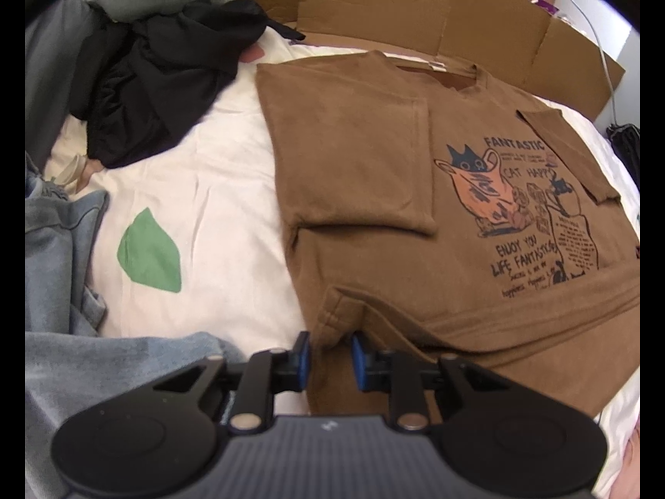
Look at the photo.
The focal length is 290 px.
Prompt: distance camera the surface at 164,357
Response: 13.1 centimetres.

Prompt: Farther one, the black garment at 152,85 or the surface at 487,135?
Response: The surface at 487,135.

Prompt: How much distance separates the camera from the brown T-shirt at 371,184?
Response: 21.6 centimetres.

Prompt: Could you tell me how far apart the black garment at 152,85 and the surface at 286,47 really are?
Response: 19.5 centimetres.

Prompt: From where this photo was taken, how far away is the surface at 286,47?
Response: 30.2 centimetres.

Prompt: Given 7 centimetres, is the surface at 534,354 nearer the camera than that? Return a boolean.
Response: False

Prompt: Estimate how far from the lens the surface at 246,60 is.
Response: 26.5 centimetres.

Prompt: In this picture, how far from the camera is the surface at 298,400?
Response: 14.7 centimetres.

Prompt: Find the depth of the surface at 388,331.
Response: 15.0 centimetres.

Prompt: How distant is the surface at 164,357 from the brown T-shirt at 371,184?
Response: 19.0 centimetres.

